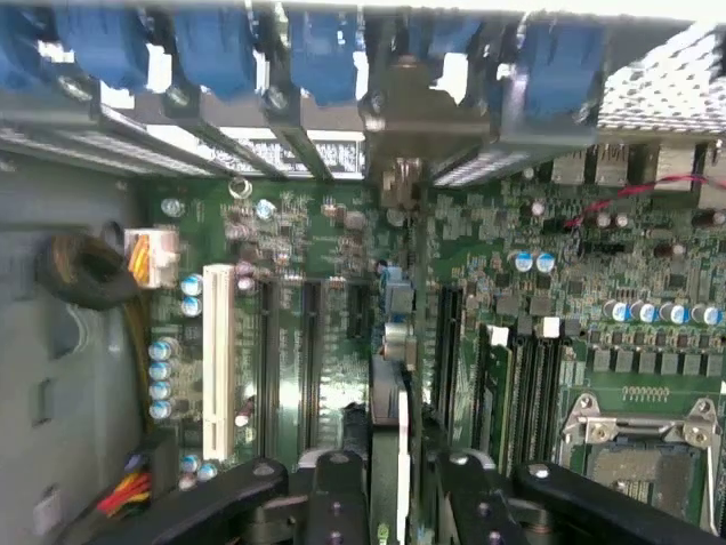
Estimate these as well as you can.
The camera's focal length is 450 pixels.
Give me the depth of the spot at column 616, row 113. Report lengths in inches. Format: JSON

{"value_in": 5.7}

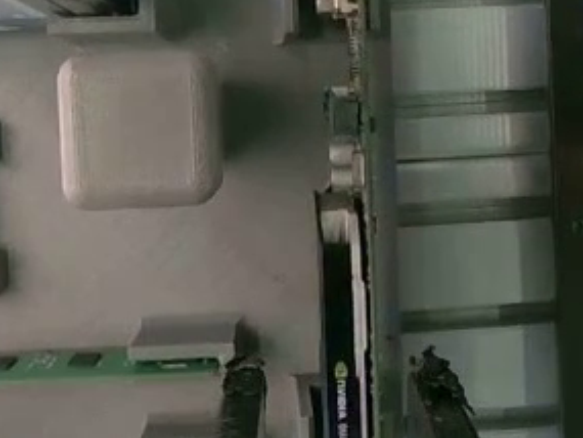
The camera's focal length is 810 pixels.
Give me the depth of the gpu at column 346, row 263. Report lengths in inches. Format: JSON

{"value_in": 8.6}

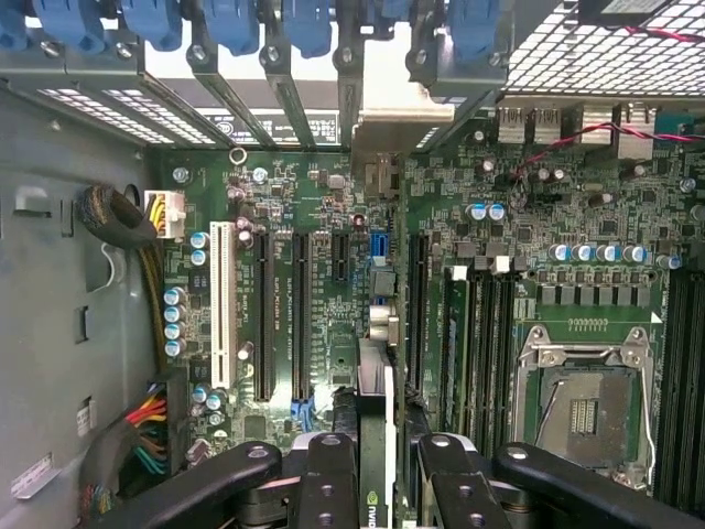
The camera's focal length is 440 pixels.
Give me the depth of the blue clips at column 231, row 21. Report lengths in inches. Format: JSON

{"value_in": 4.1}

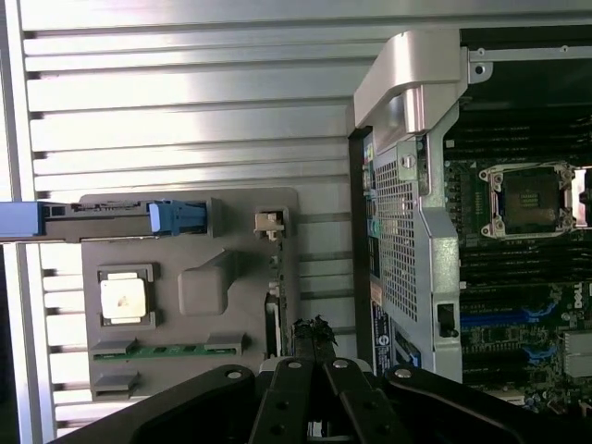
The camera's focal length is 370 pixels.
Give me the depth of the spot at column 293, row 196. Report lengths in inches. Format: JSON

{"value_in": 14.6}

